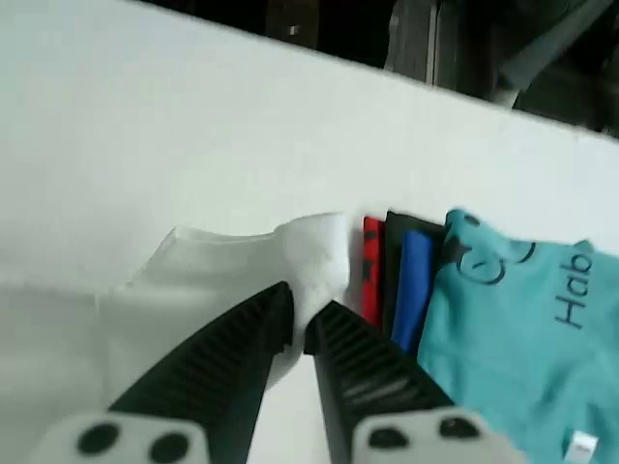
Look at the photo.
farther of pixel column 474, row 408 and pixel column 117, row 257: pixel column 117, row 257
